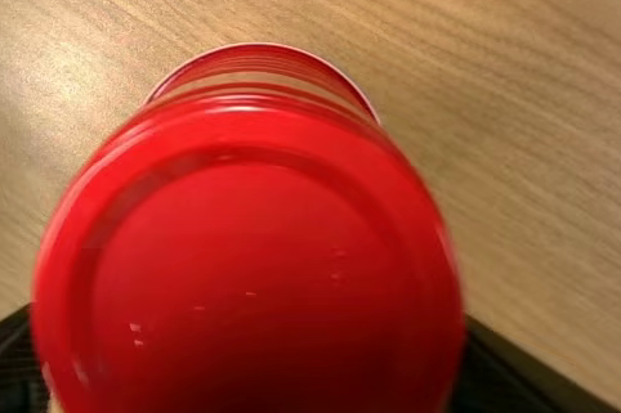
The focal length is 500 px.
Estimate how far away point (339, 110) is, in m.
0.072
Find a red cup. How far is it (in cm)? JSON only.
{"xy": [248, 292], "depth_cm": 7.0}
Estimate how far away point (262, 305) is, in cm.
7.0
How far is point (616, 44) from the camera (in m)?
0.171
